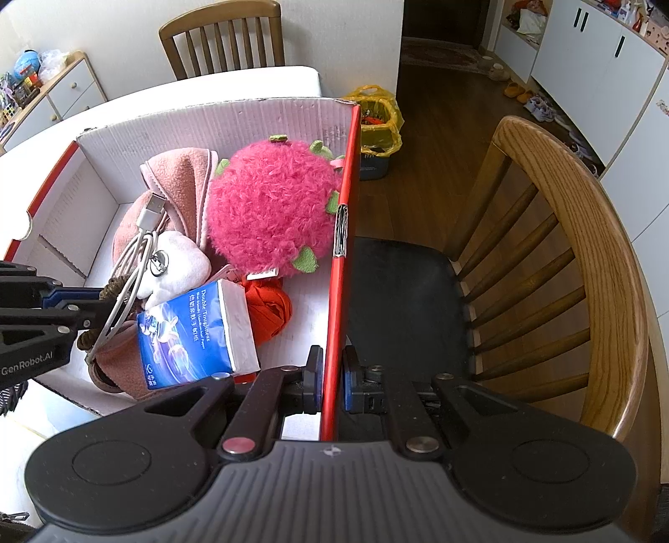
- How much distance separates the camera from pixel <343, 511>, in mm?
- Looks like 38 mm.
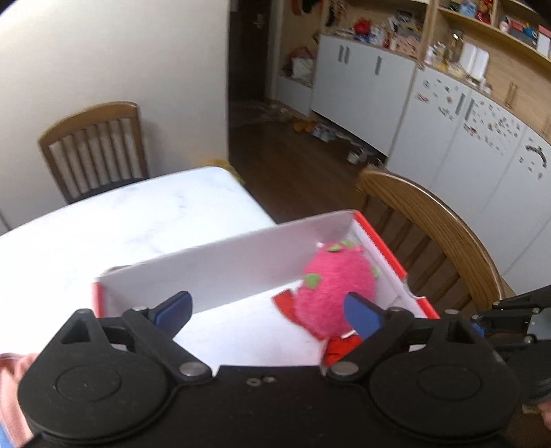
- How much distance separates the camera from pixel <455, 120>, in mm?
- Looks like 1149 mm.
